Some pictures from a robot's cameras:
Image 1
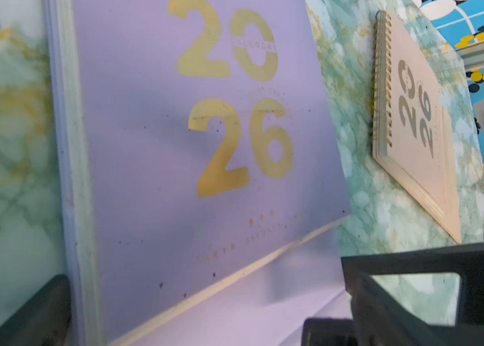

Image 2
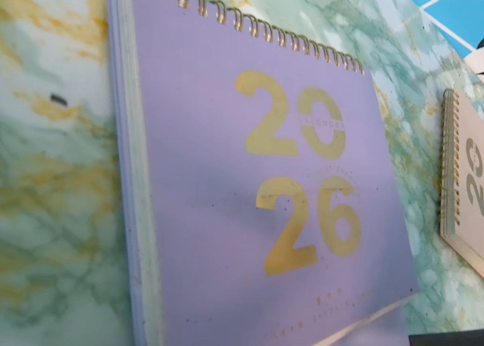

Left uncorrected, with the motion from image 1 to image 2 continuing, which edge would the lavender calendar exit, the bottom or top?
Bottom.
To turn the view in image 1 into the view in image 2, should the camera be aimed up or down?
Up.
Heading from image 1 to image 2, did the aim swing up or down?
Up.
